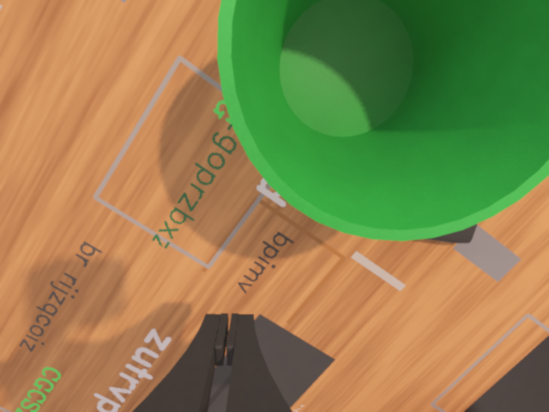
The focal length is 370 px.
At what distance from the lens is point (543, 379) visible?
0.21m

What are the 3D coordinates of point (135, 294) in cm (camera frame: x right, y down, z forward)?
(-7.1, 4.5, 18.6)

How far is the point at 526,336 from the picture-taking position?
0.658 ft

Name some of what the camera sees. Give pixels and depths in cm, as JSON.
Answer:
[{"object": "cup", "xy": [390, 107], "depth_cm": 15.6}]

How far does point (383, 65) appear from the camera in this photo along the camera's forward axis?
0.496ft

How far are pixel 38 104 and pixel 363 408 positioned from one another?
9.06 inches

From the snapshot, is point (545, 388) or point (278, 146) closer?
point (278, 146)

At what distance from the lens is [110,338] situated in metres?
0.19

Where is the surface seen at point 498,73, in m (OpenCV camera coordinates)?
(0.067, -0.039, 0.108)

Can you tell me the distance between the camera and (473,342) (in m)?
0.20

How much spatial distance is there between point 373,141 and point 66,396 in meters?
0.21

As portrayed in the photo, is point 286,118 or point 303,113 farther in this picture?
point 303,113

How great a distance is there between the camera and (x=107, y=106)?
0.16 metres

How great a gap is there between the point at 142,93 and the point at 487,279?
190mm

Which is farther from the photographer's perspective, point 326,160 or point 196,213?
point 196,213

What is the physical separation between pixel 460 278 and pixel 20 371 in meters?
0.24

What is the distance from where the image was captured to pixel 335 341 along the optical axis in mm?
198

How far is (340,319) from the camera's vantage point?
194 mm
